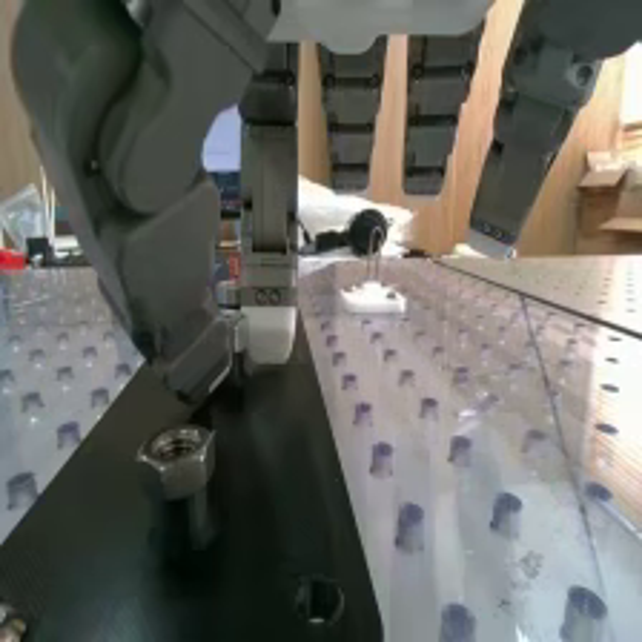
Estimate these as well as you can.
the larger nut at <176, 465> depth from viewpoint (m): 0.07
